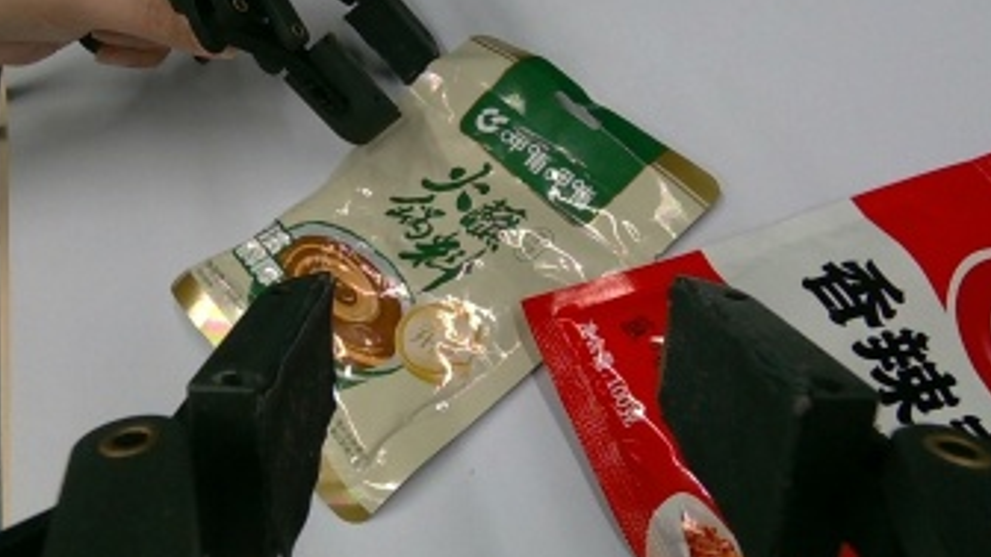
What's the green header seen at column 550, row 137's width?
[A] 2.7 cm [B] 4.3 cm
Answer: [B] 4.3 cm
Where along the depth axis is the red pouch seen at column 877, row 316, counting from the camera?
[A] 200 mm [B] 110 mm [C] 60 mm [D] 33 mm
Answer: [A] 200 mm
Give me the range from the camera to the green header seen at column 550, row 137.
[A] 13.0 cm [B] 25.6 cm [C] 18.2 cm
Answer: [B] 25.6 cm
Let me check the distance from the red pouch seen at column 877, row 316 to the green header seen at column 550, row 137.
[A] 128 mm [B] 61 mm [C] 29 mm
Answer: [A] 128 mm
